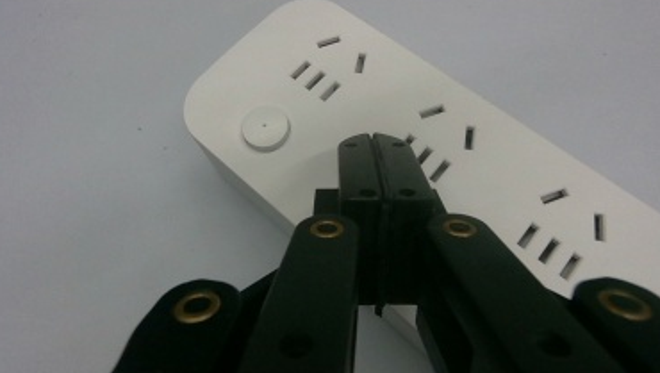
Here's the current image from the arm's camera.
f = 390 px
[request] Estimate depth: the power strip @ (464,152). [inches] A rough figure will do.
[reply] 4 inches.
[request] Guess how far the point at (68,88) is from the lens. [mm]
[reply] 168 millimeters.
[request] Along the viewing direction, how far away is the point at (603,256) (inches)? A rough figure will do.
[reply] 4 inches.
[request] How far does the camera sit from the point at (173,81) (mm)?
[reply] 165 millimeters.
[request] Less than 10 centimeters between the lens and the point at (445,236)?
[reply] Yes.
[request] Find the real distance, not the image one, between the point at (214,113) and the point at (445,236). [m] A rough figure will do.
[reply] 0.08 meters.
